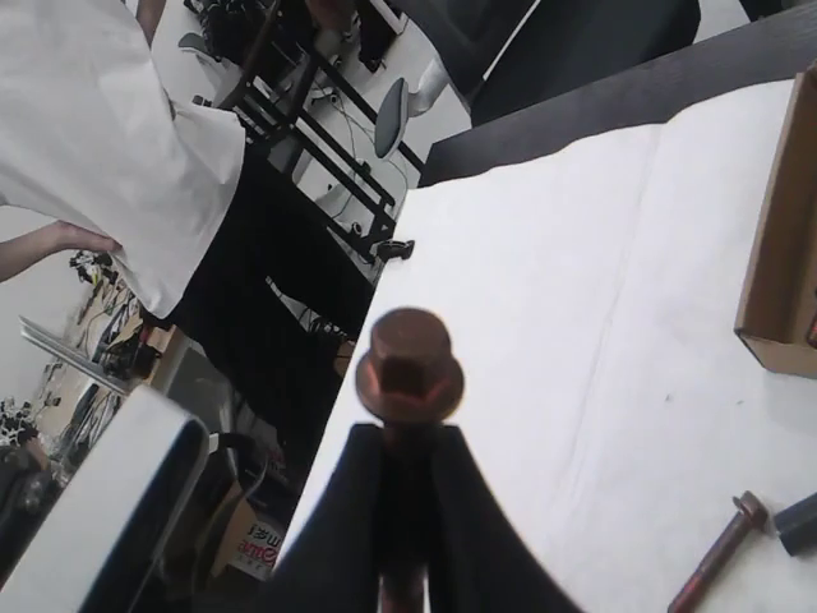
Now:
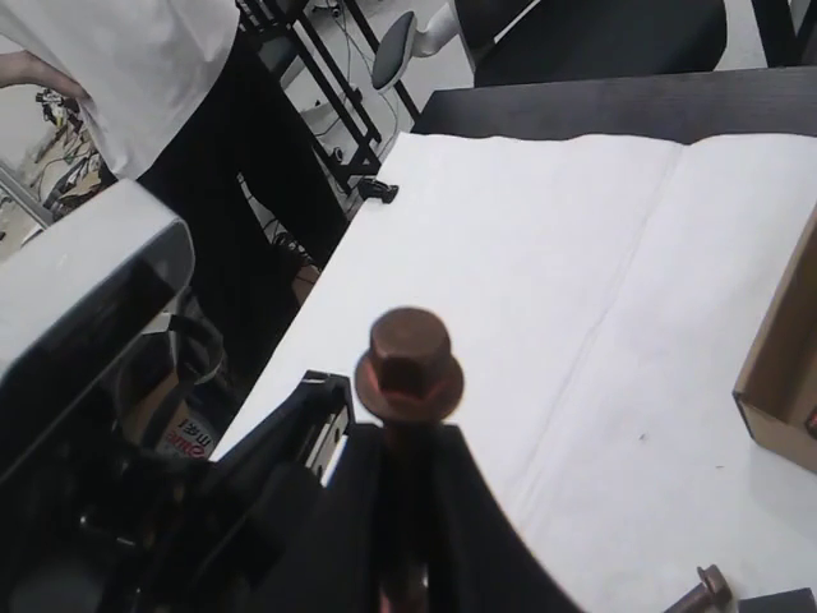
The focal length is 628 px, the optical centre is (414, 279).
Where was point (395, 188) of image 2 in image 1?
[411, 243]
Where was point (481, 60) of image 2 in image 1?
[474, 101]
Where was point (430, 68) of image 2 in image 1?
[429, 122]
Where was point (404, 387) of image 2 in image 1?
moved
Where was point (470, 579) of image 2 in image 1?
on the gripper
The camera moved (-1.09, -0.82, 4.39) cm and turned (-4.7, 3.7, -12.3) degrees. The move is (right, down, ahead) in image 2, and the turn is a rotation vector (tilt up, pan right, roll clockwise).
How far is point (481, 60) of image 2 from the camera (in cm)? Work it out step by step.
Same point in image 1: (474, 101)
Lens distortion: small
With the camera's turn undone = (474, 101) rotated by (4.7, -3.7, 12.3) degrees = (477, 59)
Shift in x = 477 − 481 = -4 px, too small to triangulate
Depth ≈ 143.2 cm
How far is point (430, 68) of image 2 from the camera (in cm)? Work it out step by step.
Same point in image 1: (429, 122)
Lens distortion: small
With the camera's turn undone = (429, 122) rotated by (4.7, -3.7, 12.3) degrees = (428, 69)
Shift in x = 428 − 430 = -2 px, too small to triangulate
Depth ≈ 224.9 cm
